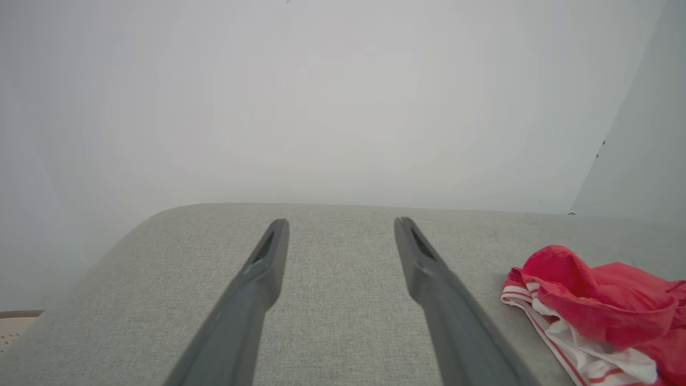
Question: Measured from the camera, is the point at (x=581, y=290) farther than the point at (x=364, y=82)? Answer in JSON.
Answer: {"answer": false}

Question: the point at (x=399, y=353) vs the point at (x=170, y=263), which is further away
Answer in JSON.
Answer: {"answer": "point at (x=170, y=263)"}

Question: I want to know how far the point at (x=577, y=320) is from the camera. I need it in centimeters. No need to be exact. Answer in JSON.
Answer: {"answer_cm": 22}

